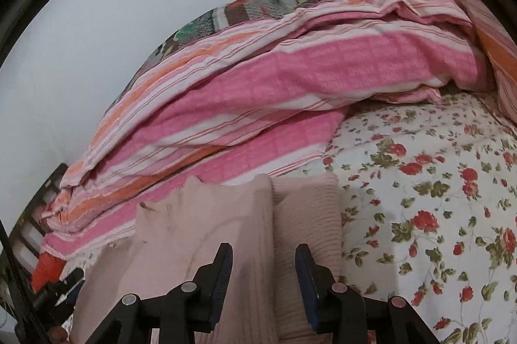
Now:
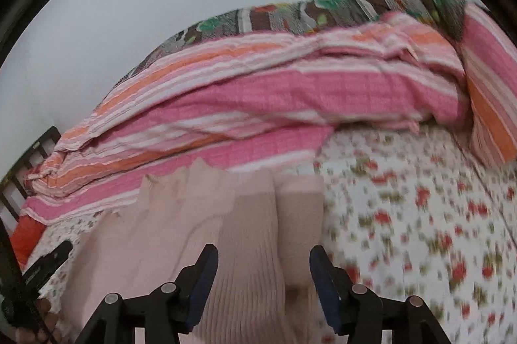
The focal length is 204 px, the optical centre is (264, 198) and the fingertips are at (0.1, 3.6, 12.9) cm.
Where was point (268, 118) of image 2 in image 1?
[260, 115]
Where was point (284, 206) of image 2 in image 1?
[286, 217]
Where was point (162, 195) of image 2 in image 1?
[157, 221]
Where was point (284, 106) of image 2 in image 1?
[274, 95]
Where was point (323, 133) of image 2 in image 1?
[331, 121]
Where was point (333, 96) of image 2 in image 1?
[331, 71]
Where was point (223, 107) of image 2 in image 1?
[205, 113]
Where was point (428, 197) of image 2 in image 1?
[475, 179]
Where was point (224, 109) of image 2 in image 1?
[207, 114]
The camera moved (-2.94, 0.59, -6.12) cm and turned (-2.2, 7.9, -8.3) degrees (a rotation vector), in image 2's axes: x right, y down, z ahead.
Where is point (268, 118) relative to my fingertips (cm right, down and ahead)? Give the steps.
Match in image 1: (260, 115)
Lens distortion: small
Without the rotation = (260, 115) rotated by (2.2, -7.9, 8.3) degrees = (244, 103)
Shift in x = 244 − 268 = -24 px
Pixels from centre = 244 − 264 = -20 px
Depth = (focal length × move right − pixels from centre × move ahead) / shift = (204 × (-2.94) − (-20) × (-6.12)) / (-24) = (-599.76 − 122.4) / (-24) = -722.16 / (-24) = 30.1 cm
Right of the camera ≈ 0.6 cm
Down from the camera ≈ -12.5 cm
Offset = (right, down, depth) − fingertips = (0.6, -12.5, 30.1) − (0.1, 3.6, 12.9) = (0.5, -16.1, 17.2) cm
Between the fingers? no
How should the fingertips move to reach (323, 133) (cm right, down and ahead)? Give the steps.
Match in image 1: (331, 121)
Lens distortion: too large to triangulate
Depth ≈ 32.0 cm
Right of the camera ≈ 10.0 cm
Down from the camera ≈ -10.8 cm
Offset = (right, down, depth) − fingertips = (10.0, -10.8, 32.0) − (0.1, 3.6, 12.9) = (9.9, -14.4, 19.1) cm
Between the fingers? no
